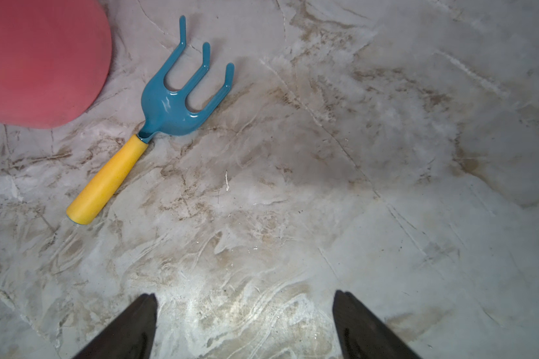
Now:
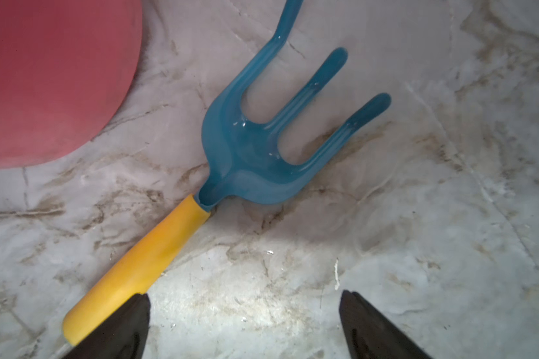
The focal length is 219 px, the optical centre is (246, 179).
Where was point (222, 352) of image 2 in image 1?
[159, 236]
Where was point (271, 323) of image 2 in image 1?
[188, 215]
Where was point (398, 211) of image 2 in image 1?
[262, 137]
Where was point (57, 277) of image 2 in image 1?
[66, 194]
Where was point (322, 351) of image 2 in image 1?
[220, 232]
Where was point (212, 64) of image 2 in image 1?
[150, 62]
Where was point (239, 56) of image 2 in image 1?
[164, 56]
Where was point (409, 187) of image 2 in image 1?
[267, 121]
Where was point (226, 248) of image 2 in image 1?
[160, 169]
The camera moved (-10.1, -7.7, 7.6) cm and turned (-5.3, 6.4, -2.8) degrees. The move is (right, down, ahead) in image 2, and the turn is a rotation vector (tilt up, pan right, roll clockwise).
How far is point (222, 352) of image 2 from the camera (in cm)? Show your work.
Match in image 1: (159, 236)
Lens distortion: small, but non-square pixels can throw off triangulation
Depth by eye ≈ 14.4 cm
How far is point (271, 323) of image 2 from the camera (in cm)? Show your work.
Match in image 1: (188, 215)
Lens distortion: small, but non-square pixels can throw off triangulation
Depth by eye ≈ 14.2 cm
